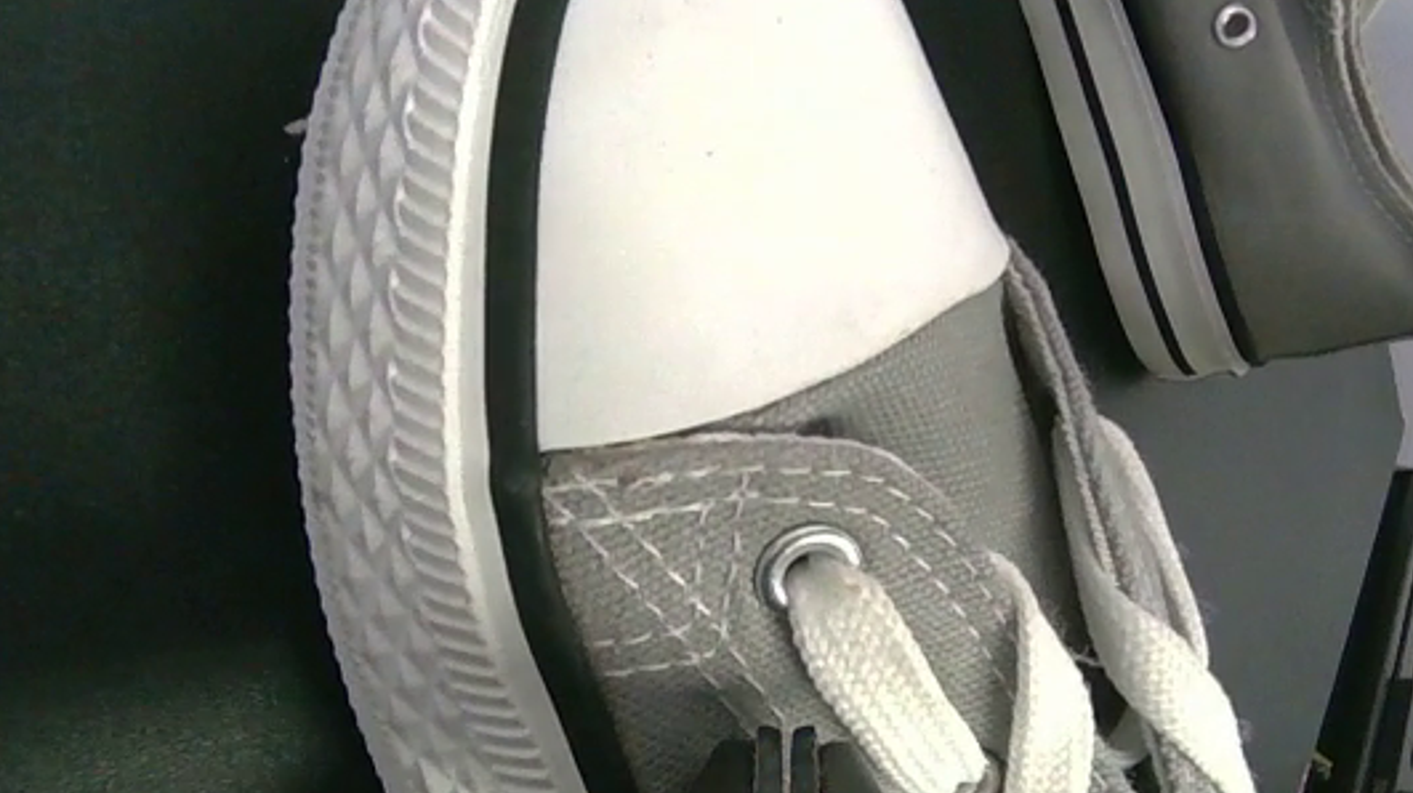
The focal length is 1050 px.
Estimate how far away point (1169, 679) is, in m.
0.11
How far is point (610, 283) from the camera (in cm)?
8.4
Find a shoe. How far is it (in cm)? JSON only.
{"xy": [701, 429], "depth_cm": 8.7}
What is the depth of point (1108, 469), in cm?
11.0
